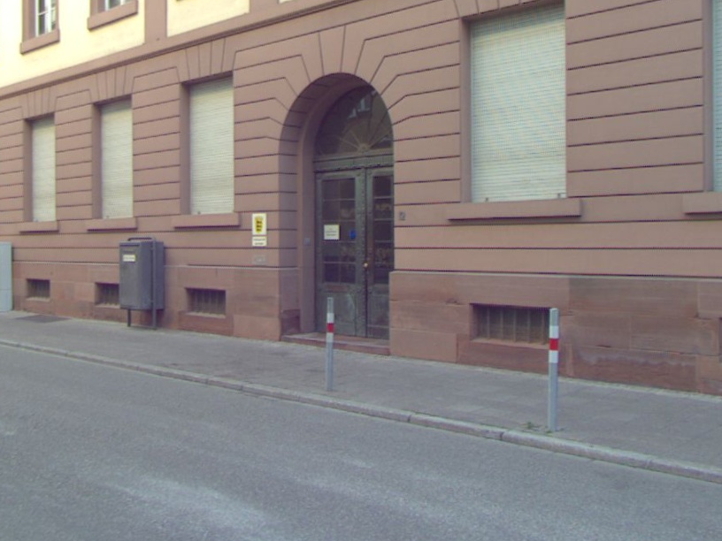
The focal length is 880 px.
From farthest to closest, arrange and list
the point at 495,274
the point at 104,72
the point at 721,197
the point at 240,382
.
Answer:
1. the point at 104,72
2. the point at 495,274
3. the point at 240,382
4. the point at 721,197

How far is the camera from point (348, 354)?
11.5 meters

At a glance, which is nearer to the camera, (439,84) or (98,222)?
(439,84)

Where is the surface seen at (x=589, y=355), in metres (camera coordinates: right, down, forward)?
(2.34, 0.86, 10.00)

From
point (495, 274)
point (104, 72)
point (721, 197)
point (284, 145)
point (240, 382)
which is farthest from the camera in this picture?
point (104, 72)

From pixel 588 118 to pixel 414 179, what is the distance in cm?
231

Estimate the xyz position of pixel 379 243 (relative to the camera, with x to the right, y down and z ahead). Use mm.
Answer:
(268, -432, 15065)

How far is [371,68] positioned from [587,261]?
375 centimetres

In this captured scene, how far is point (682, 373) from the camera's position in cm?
954

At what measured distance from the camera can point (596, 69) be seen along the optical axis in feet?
32.7

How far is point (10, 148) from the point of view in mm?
18216

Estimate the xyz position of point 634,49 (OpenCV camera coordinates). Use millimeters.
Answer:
(2748, -2204, 9732)

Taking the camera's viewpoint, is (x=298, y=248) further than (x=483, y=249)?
Yes

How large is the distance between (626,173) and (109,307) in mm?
9623

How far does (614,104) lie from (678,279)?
1.85 m

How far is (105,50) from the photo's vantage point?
1590cm

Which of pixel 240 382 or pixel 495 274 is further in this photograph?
pixel 495 274

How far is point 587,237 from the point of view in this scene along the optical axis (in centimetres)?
1002

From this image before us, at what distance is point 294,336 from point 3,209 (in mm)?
9193

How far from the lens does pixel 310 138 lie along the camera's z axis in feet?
43.6

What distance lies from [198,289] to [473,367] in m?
5.57

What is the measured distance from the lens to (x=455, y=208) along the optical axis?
36.3 feet

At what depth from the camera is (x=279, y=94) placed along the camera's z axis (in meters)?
13.0
